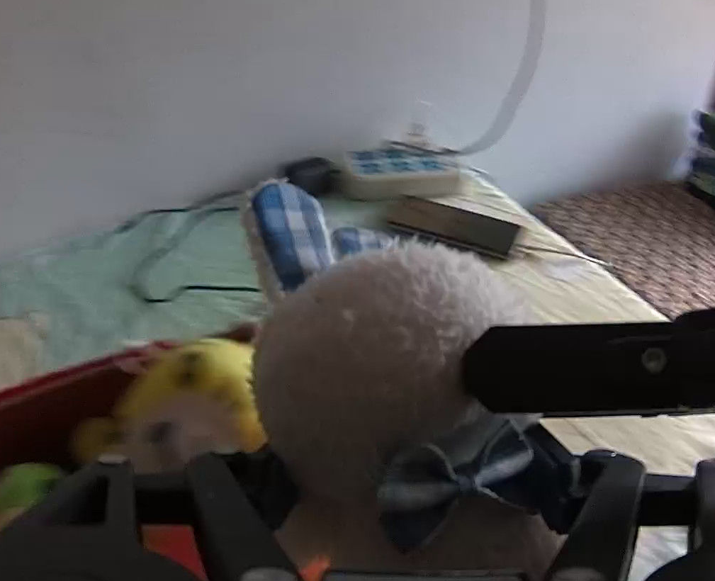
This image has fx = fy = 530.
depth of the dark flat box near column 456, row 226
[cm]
Close to 61.5 cm.
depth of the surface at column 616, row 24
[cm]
Close to 83.0 cm.
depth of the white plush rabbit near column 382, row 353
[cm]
Close to 10.9 cm.
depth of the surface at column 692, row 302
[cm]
Close to 72.0 cm.
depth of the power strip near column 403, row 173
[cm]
Close to 67.9 cm.
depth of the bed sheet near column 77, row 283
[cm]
Close to 53.7 cm.
